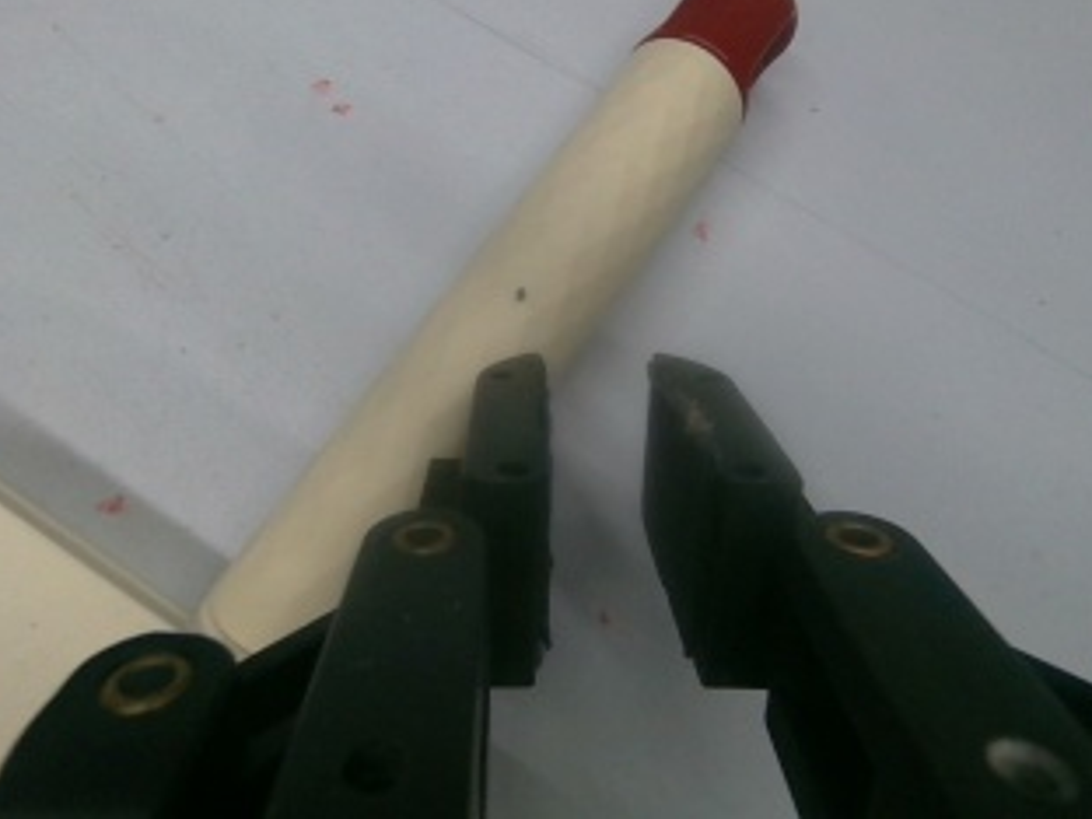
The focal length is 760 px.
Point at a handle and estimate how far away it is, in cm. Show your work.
Position in the image: (554, 267)
Opposite edges: (460, 280), (565, 362)
Size in pixels = √((565 − 460)² + (362 − 280)²) = 133 px
Actual size ≈ 2.1 cm
Depth = focal length × actual size ÷ size in pixels = 760 × 2.1 ÷ 133 = 12.0 cm
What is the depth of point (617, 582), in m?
0.118
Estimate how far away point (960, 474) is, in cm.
13.3
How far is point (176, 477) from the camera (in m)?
0.115
